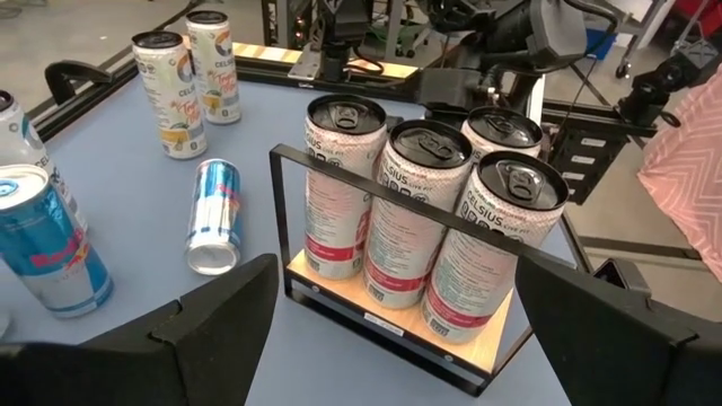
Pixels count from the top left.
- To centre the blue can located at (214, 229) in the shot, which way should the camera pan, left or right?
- left
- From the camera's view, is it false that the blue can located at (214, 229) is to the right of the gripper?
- yes
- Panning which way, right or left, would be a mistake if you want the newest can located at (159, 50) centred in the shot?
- right
